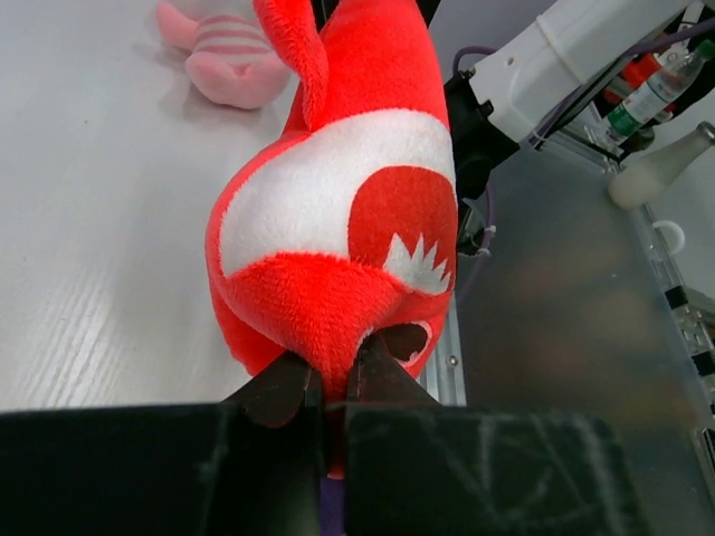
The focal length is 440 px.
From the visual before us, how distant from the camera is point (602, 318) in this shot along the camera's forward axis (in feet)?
1.88

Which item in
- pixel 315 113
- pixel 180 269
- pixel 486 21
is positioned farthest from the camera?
pixel 486 21

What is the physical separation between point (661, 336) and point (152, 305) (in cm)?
66.7

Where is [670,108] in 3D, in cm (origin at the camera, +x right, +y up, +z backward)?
(59.2, 31.6, -82.5)

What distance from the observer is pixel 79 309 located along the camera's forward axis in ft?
0.94

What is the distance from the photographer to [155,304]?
31.0 cm

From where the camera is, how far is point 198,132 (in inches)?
16.20

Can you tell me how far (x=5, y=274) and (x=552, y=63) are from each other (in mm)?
410

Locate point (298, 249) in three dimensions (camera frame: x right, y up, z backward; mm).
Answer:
(-14, 6, -101)

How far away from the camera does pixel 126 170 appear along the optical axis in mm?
355

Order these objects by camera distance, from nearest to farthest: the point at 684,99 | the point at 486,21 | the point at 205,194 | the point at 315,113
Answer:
the point at 315,113 → the point at 205,194 → the point at 486,21 → the point at 684,99

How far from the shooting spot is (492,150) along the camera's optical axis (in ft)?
1.27

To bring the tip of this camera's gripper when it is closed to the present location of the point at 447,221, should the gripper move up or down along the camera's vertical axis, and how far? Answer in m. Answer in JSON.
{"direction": "up", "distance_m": 0.032}

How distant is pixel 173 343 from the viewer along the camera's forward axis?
0.30 meters

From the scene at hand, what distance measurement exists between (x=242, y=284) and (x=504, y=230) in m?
0.52

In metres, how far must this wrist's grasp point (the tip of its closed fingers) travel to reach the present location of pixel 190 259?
0.23

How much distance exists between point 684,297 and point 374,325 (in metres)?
0.78

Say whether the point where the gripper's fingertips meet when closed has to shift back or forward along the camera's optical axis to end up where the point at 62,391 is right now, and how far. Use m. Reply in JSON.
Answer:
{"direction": "forward", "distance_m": 0.108}

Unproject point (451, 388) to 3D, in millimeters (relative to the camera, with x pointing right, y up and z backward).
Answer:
(18, -22, -85)

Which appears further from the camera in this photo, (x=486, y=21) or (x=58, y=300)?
(x=486, y=21)

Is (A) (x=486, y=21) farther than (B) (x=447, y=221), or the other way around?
(A) (x=486, y=21)

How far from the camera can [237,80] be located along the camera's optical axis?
16.04 inches

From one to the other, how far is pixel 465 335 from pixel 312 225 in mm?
364

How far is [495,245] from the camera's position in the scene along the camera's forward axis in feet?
1.78

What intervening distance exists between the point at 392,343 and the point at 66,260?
27.7 centimetres

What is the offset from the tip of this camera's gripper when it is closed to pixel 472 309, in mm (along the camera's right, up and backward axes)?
(124, -21, -314)

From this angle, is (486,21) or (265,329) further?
(486,21)
